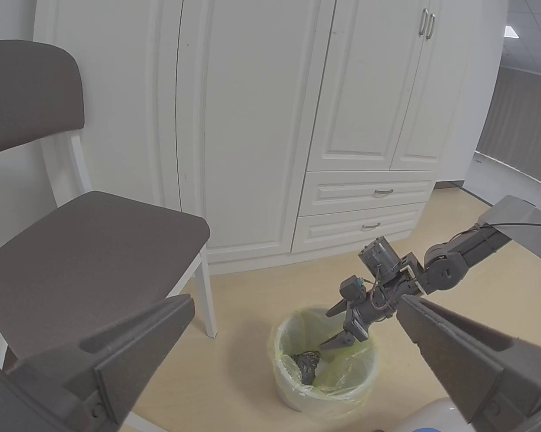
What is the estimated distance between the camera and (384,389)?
537mm

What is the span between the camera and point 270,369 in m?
0.61

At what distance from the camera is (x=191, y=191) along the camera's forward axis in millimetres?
657

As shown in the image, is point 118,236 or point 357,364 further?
point 357,364

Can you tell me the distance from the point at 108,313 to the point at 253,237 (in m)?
0.59

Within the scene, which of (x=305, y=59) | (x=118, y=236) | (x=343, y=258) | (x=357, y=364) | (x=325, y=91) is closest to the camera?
(x=118, y=236)

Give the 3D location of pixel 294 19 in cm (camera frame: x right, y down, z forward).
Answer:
(5.0, -50.8, 45.3)

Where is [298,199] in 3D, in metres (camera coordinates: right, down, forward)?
(0.099, -0.057, 0.789)

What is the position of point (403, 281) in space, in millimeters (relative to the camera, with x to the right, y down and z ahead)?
(214, 113, 329)

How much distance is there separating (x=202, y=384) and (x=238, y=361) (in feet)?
0.41

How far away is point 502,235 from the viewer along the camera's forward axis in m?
0.22

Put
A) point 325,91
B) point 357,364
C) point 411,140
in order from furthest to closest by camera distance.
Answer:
1. point 411,140
2. point 325,91
3. point 357,364

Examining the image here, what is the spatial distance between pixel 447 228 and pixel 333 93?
138.6cm

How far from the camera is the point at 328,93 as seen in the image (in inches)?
23.56

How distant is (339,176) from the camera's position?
0.78m

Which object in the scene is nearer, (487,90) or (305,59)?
(305,59)

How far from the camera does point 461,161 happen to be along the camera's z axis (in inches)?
72.70

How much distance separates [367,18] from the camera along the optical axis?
480mm

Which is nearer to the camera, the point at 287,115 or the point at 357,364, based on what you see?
the point at 357,364

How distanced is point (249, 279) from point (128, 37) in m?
0.87

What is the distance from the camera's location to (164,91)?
1.582 feet

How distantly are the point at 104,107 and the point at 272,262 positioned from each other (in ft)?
2.59

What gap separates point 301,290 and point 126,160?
2.440ft
